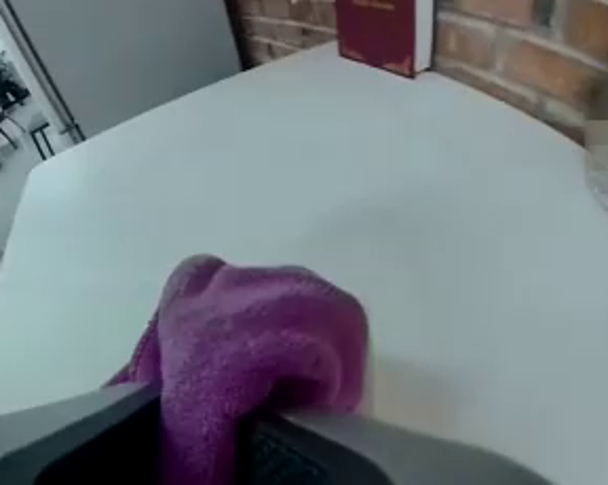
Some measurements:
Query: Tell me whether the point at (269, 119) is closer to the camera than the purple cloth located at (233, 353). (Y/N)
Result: N
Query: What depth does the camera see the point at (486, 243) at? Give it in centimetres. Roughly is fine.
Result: 24 cm
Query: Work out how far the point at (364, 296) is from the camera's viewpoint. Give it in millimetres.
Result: 218 mm
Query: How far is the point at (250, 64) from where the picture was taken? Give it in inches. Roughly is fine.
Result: 35 in
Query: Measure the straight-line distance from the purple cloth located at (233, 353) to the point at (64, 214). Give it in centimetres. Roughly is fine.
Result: 34 cm
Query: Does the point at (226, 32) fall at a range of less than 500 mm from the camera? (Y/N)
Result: N
